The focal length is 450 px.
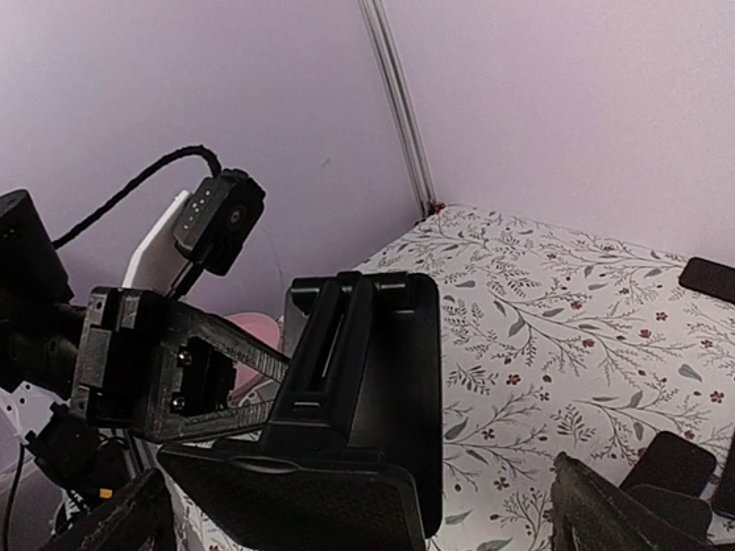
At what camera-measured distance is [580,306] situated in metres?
0.545

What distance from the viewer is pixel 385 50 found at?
78.8 cm

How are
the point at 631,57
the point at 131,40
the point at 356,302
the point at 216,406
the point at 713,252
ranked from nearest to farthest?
the point at 356,302 → the point at 216,406 → the point at 631,57 → the point at 713,252 → the point at 131,40

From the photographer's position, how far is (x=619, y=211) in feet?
2.002

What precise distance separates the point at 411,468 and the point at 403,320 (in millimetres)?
61

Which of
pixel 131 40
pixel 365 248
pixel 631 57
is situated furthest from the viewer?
pixel 365 248

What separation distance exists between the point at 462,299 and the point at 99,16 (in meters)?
0.685

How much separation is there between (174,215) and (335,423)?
15.2 cm

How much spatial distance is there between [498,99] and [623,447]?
22.00 inches

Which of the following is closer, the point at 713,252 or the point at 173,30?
the point at 713,252

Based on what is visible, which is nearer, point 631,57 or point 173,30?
point 631,57

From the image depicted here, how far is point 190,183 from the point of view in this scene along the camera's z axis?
0.665 metres

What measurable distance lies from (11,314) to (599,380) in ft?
1.703

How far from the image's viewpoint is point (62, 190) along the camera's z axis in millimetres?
545

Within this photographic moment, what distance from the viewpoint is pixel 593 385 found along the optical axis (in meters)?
0.438

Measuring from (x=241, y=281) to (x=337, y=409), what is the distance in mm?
677

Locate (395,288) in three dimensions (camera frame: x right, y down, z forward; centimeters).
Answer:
(1.1, 0.5, 18.1)

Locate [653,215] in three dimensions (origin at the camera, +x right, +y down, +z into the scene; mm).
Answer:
(422, -86, 564)

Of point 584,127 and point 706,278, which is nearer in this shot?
point 706,278

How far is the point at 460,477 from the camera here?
40.0 cm

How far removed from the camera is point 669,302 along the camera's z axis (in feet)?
1.615

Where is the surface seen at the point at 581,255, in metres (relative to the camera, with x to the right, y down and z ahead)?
(0.329, -0.030, 0.638)

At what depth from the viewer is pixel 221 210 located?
0.216 meters
